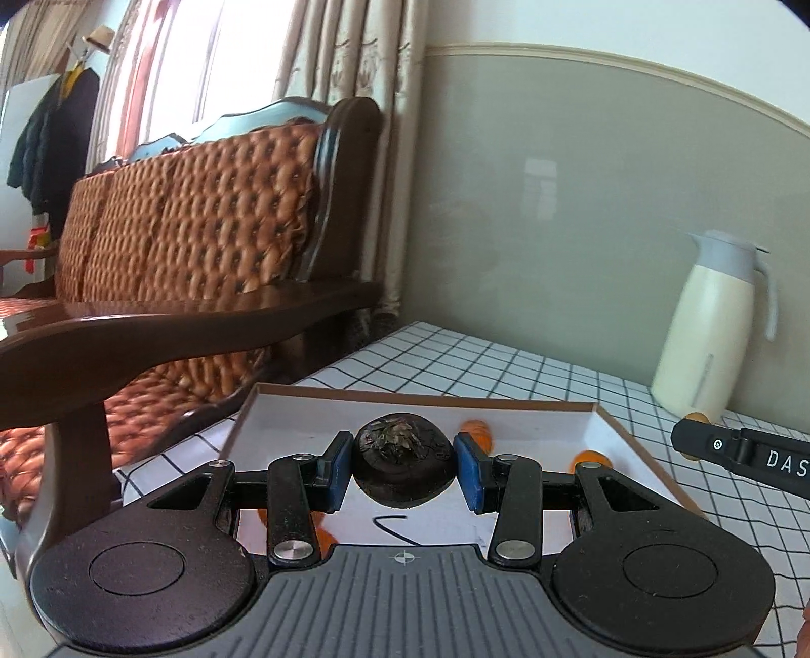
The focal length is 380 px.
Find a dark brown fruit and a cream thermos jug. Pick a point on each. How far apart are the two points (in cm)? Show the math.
Dark brown fruit: pixel (403, 460), depth ≈ 12.4 cm
Cream thermos jug: pixel (710, 330), depth ≈ 38.7 cm
Offset in the image plane ≈ 42.2 cm
Depth offset = 38.7 - 12.4 = 26.3 cm
Distance = √(offset in the image plane² + depth offset²) = √(42.2² + 26.3²) = 49.7 cm
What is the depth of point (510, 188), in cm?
59.6
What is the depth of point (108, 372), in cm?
24.5
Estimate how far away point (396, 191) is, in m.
0.643
